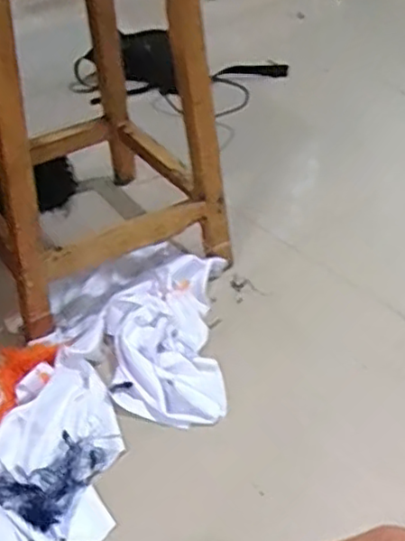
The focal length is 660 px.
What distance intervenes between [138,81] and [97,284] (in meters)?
0.624

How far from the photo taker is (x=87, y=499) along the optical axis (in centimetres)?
72.4

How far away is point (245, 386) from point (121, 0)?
43.36 inches

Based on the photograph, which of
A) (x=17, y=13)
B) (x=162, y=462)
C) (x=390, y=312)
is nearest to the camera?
(x=162, y=462)

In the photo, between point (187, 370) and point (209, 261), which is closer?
point (187, 370)

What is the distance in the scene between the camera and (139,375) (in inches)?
32.50

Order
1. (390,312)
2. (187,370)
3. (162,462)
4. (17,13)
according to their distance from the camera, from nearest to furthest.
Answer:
1. (162,462)
2. (187,370)
3. (390,312)
4. (17,13)

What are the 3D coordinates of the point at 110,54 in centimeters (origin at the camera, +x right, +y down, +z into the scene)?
(-14.0, -32.7, 100.3)

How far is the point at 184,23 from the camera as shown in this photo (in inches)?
29.80

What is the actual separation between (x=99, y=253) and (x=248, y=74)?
2.620ft

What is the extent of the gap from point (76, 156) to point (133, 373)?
18.54 inches

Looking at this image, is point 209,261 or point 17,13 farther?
point 17,13

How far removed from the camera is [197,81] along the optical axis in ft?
2.695

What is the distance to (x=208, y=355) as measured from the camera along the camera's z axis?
87.3 centimetres

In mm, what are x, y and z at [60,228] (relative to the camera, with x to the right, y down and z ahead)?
(-248, -74, 1149)

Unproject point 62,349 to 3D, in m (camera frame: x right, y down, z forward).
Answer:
(-0.180, 0.101, 0.842)

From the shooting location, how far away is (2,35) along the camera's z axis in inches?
25.21

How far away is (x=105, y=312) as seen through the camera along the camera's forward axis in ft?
2.960

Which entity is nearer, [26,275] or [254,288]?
[26,275]

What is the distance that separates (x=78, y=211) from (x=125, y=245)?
0.971ft

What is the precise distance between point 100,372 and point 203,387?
0.144 meters

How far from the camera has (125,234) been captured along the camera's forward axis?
0.889 metres

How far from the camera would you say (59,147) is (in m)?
1.092
